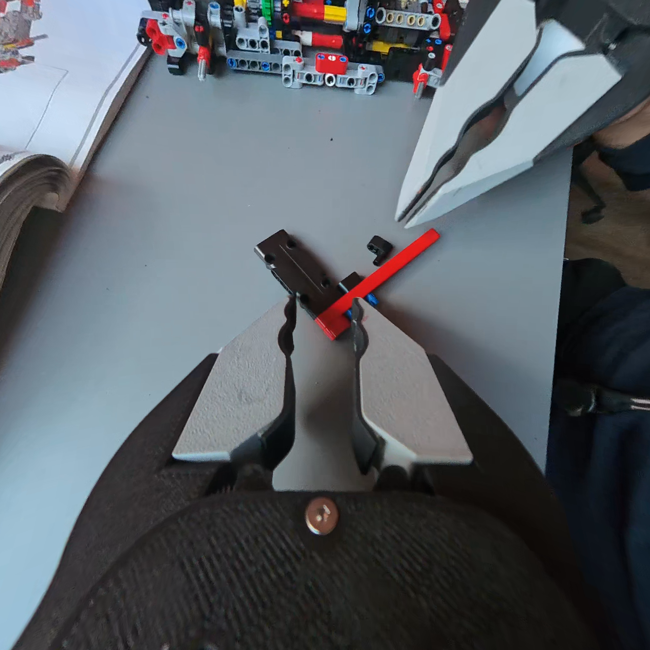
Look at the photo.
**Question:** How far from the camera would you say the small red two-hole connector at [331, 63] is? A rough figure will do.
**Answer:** 0.20m.

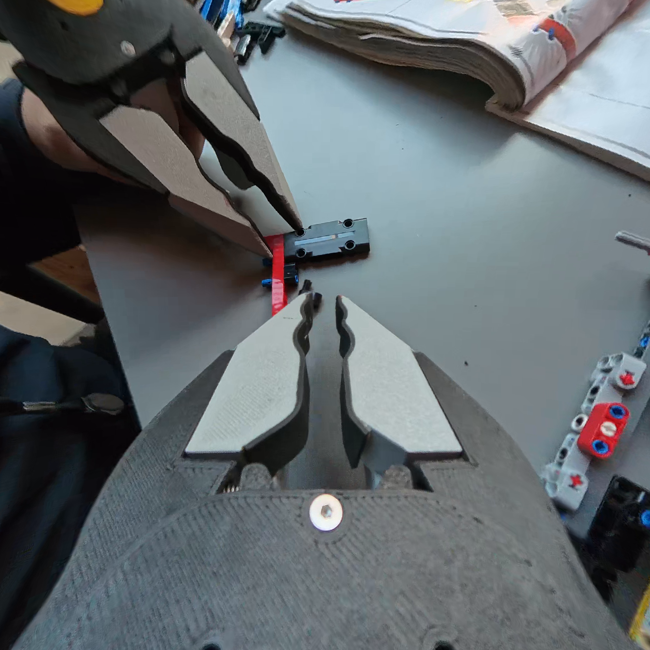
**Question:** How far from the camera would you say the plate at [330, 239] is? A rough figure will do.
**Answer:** 0.18m.

